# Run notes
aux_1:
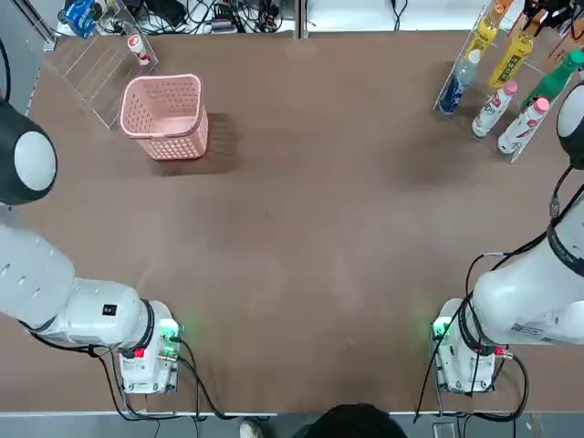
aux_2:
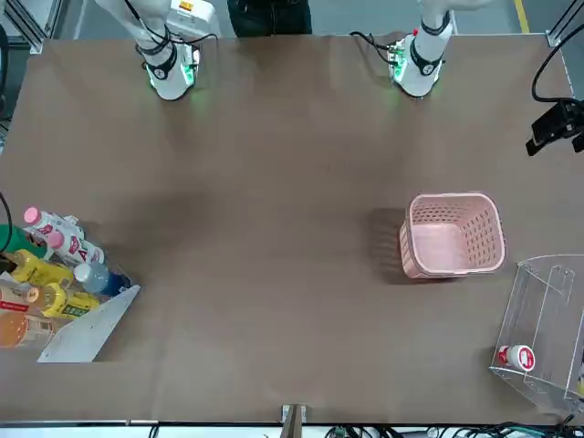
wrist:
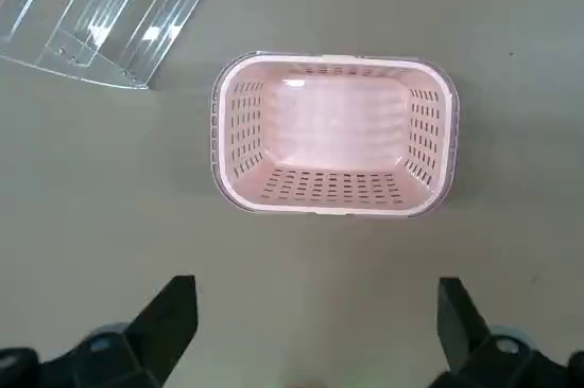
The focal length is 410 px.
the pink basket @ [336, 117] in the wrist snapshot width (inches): 7.8
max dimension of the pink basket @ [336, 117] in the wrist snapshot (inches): 11.9
